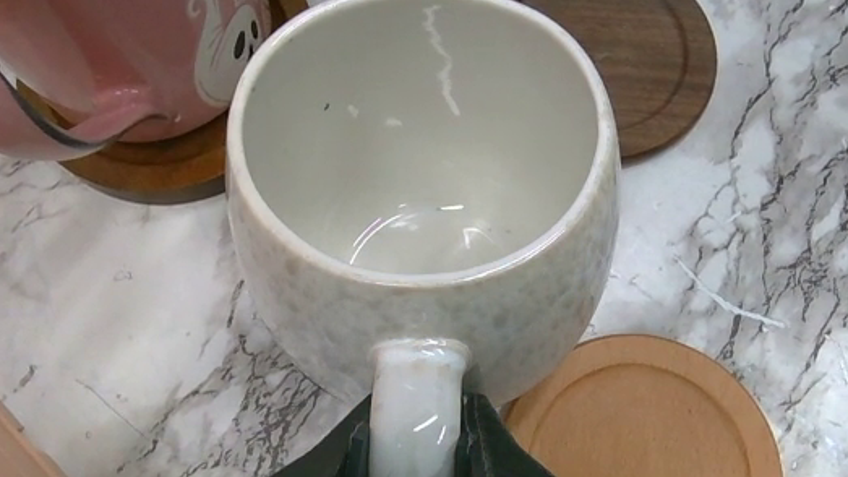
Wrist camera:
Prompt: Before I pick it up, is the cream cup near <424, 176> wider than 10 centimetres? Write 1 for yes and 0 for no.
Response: 0

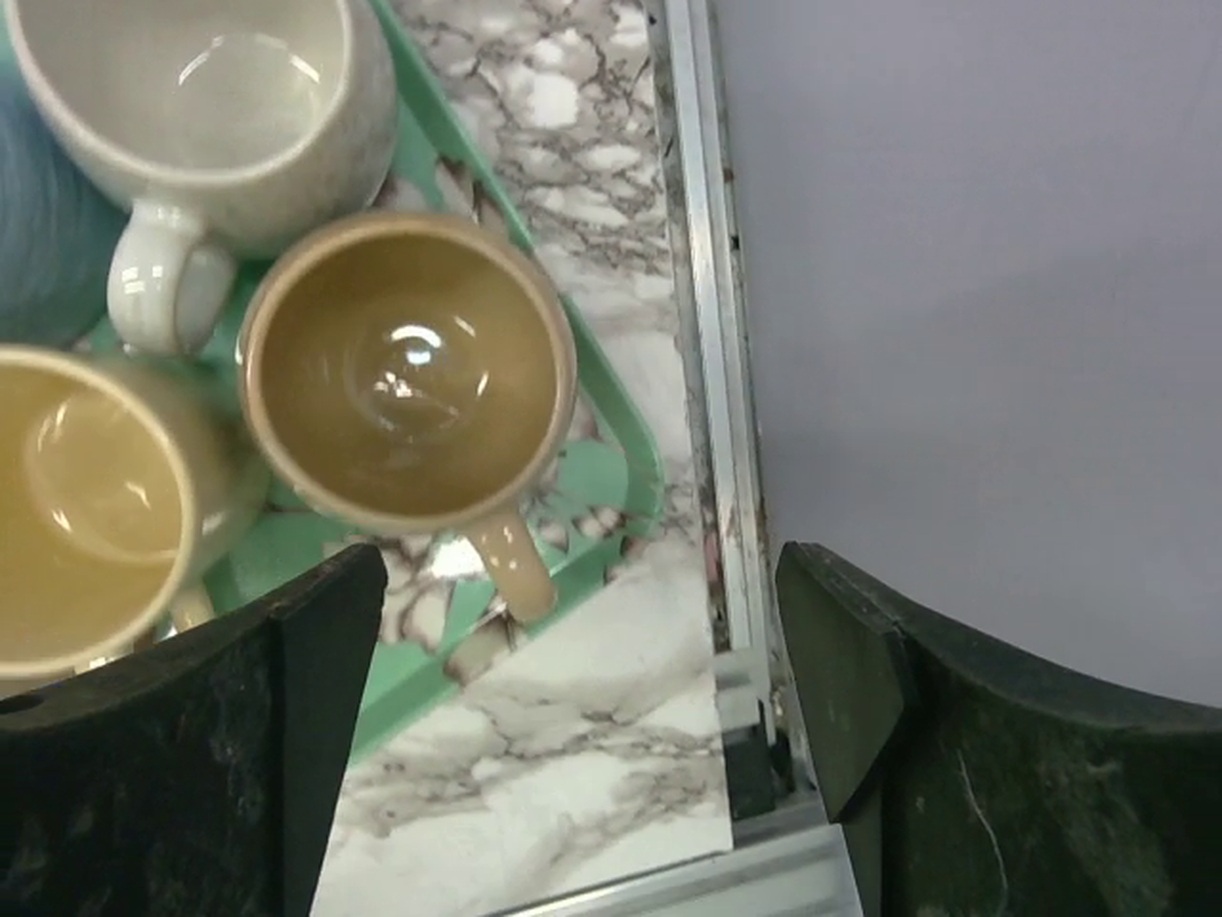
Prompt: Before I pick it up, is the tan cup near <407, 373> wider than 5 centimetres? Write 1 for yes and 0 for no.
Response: 1

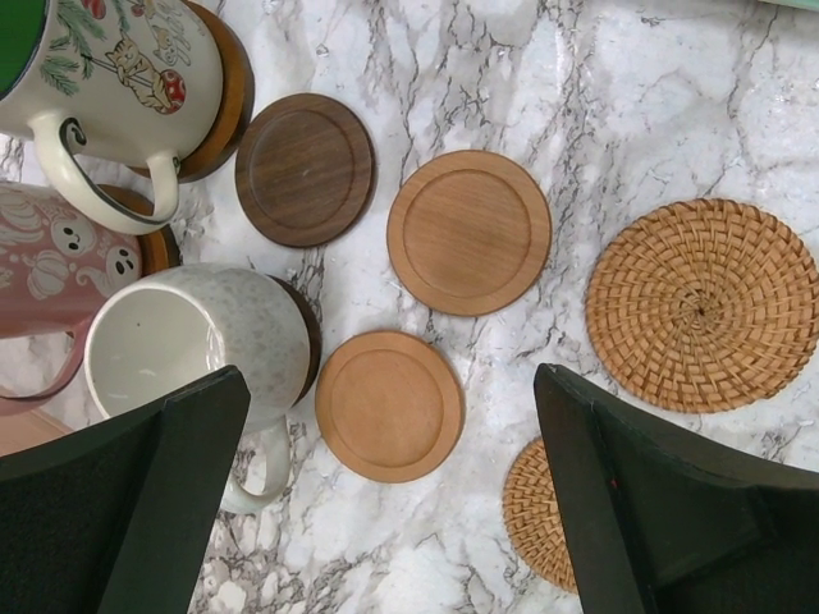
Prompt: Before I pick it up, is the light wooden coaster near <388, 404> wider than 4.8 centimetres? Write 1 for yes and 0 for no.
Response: 1

